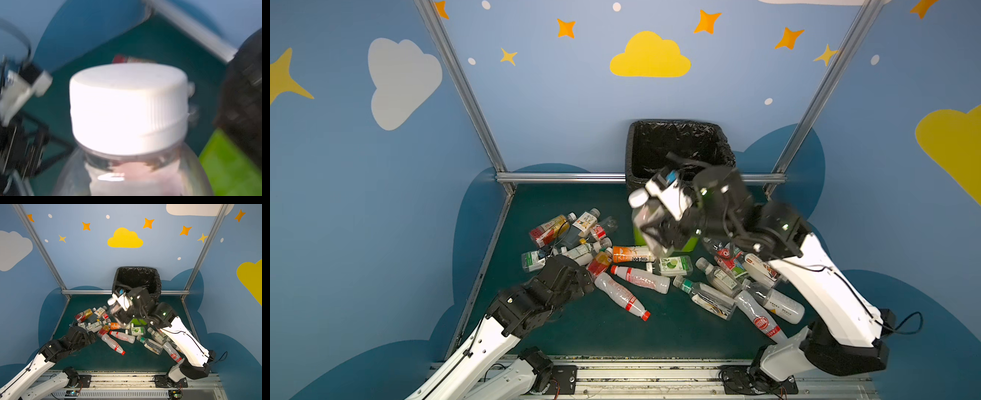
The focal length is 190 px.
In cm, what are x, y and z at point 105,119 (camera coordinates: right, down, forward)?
(-0.7, 0.6, 5.4)

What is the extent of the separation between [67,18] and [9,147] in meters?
0.513

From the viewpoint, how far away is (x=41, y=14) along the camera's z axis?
0.606 m

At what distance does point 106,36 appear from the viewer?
79.0 centimetres

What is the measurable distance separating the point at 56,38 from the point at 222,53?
57.0 centimetres

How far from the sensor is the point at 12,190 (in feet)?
1.603

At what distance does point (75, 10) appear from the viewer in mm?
656

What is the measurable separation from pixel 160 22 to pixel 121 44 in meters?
0.199

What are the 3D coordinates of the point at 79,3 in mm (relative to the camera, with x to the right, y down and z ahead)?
(-177, -298, 653)

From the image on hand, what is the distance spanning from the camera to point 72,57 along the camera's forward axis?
2.472ft

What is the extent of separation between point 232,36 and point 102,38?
0.474 m

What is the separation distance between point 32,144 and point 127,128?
0.868 ft

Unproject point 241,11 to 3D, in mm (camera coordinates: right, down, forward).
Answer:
(310, -228, 547)

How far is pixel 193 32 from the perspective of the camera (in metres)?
0.695

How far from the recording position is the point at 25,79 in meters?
0.282

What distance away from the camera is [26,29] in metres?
0.607

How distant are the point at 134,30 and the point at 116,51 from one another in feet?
0.437

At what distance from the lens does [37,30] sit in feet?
2.053
